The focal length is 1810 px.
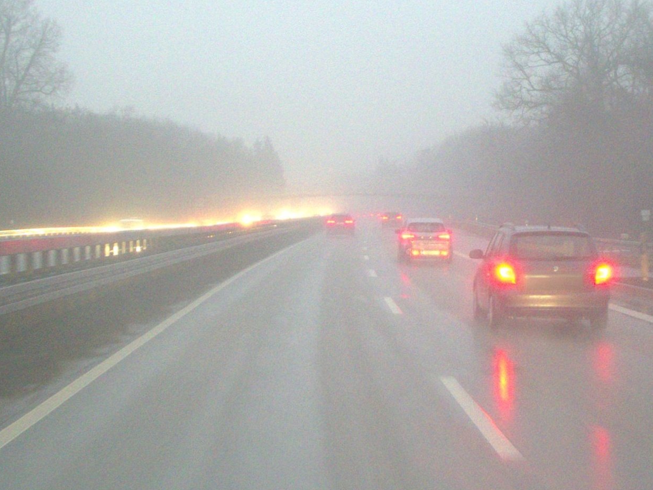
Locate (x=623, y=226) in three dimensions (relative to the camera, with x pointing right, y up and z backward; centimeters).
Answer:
(384, 23, -2341)

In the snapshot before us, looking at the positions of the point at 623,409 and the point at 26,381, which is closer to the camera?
the point at 26,381

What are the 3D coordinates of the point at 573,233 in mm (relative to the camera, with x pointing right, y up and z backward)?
(3192, 155, -23373)

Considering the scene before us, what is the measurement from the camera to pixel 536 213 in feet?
76.8

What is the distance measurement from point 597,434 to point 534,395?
3.10 feet

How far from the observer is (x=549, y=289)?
23408 millimetres

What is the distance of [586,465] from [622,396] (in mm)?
988

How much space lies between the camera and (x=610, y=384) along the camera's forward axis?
23.3 metres

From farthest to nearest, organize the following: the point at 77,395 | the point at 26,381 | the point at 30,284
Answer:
the point at 30,284 > the point at 26,381 > the point at 77,395

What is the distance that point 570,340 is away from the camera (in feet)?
76.4

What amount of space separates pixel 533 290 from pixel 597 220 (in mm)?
1223

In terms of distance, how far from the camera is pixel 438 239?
56.4 m

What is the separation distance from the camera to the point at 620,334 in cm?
2332

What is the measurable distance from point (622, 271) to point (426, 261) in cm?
3304

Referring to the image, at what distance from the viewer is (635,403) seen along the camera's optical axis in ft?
75.9

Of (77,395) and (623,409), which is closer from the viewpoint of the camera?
(77,395)

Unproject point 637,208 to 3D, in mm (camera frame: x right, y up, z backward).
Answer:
(4000, 467, -23325)

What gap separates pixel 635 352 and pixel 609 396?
2.12 feet

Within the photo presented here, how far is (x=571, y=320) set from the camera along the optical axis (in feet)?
76.5

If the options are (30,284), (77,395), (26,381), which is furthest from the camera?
(30,284)

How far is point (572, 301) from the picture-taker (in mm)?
23322

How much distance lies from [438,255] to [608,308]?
109 ft

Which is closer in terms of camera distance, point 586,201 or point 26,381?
point 26,381
